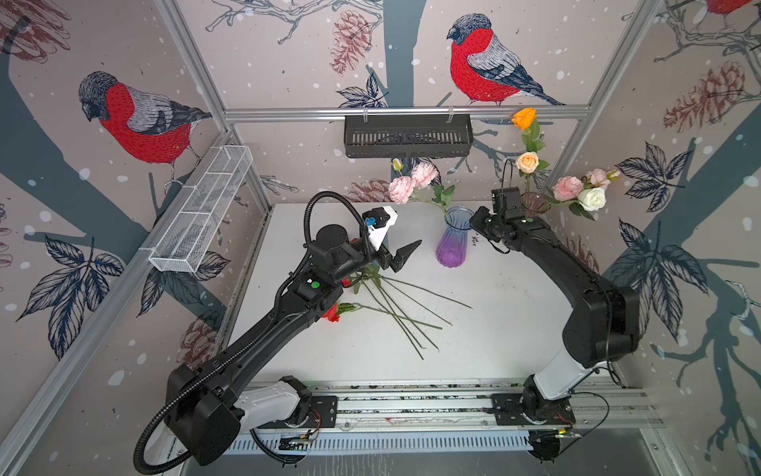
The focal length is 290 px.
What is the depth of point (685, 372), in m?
0.66
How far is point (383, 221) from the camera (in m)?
0.55
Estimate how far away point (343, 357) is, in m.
0.84
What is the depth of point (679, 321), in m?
0.66
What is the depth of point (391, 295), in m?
0.97
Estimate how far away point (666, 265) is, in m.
0.69
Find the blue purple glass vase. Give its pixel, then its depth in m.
(451, 249), 1.095 m
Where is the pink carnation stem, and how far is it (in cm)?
(568, 188), 82.9 cm
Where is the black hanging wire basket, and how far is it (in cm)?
(384, 138), 109.7 cm
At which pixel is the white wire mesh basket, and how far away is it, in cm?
(222, 171), 91.9 cm
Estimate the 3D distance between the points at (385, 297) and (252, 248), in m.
0.60
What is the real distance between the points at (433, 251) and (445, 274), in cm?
10.4
